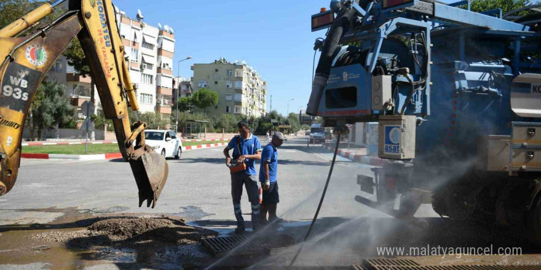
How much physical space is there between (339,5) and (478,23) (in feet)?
6.57

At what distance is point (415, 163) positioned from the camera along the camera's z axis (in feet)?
20.0

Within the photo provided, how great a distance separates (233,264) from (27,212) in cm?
474

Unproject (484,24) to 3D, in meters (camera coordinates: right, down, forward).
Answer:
(2.94, -1.52, 5.69)

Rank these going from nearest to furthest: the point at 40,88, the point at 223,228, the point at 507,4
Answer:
the point at 223,228
the point at 507,4
the point at 40,88

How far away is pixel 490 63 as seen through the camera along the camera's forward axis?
18.5 feet

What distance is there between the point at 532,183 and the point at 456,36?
7.19 ft

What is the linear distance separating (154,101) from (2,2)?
53.4 metres

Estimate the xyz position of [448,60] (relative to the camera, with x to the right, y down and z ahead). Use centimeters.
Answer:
(244, -103, 569)

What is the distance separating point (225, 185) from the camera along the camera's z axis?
1171 cm

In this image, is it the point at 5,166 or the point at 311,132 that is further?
the point at 311,132

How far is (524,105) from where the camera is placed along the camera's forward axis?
5.29 metres

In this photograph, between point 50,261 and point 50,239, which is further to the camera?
point 50,239

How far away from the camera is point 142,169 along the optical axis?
5734mm

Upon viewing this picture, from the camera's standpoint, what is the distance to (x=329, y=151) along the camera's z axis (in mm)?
34344

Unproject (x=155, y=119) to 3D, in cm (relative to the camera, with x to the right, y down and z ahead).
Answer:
(-1345, -177, 4859)

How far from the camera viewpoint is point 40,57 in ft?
14.9

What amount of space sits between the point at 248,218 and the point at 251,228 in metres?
0.85

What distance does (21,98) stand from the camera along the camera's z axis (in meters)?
4.36

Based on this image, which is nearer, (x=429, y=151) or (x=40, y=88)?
(x=429, y=151)

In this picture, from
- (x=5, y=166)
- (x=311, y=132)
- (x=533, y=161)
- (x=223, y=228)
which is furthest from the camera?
(x=311, y=132)

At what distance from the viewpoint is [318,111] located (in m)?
5.43

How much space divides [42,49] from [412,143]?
4.24m
